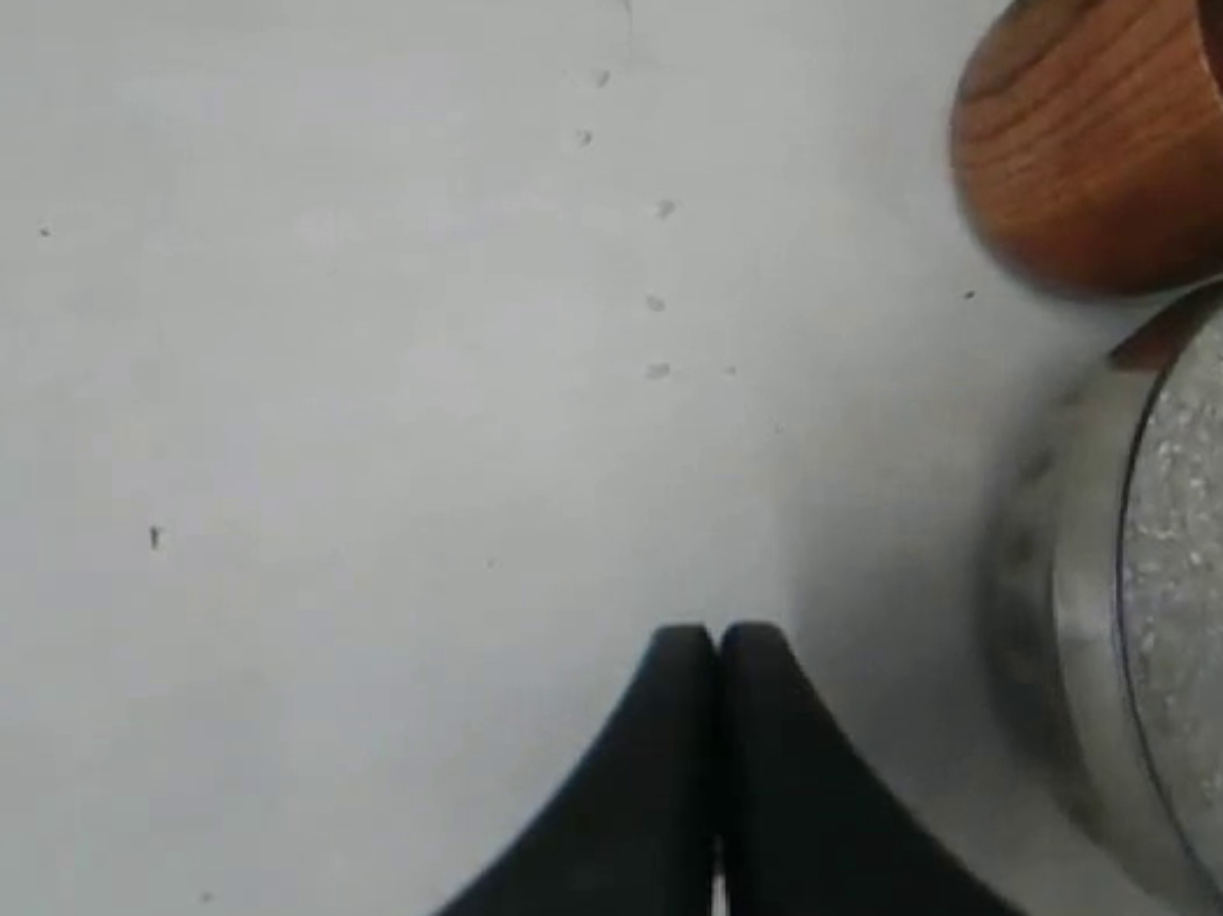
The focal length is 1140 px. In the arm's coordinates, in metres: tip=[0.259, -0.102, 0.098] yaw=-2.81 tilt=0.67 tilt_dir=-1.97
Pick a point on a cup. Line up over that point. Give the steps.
Cup: pixel (1119, 133)
Spot straight below the gripper: (450, 642)
Error right in the image ~ 0.110 m
Error up in the image ~ 0.096 m
Image right, in the arm's axes = (cos(yaw), sin(yaw)) = (cos(-2.81), sin(-2.81)) = (-0.946, -0.326)
Image up, in the arm's axes = (-sin(yaw), cos(yaw)) = (0.326, -0.946)
Move = error right * image right + error up * image up = 0.110 * (-0.946, -0.326) + 0.096 * (0.326, -0.946) = (-0.073, -0.127) m
Goal = tip + move = (0.259, -0.102) + (-0.073, -0.127) = (0.186, -0.229) m
Distance to move = sqrt((-0.073)**2 + (-0.127)**2) = 0.146 m
Lined up already (within 0.02 m)? 0.146 >= 0.02, so no
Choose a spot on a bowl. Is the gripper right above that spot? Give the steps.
Bowl: pixel (1045, 603)
Spot straight below the gripper: (450, 642)
Error right in the image ~ 0.097 m
Error up in the image ~ 0.008 m
Image right, in the arm's axes = (cos(yaw), sin(yaw)) = (cos(-2.81), sin(-2.81)) = (-0.946, -0.326)
Image up, in the arm's axes = (-sin(yaw), cos(yaw)) = (0.326, -0.946)
Move = error right * image right + error up * image up = 0.097 * (-0.946, -0.326) + 0.008 * (0.326, -0.946) = (-0.089, -0.039) m
Goal = tip + move = (0.259, -0.102) + (-0.089, -0.039) = (0.170, -0.141) m
Distance to move = sqrt((-0.089)**2 + (-0.039)**2) = 0.097 m
Lined up (within 0.02 m)? 0.097 >= 0.02, so no
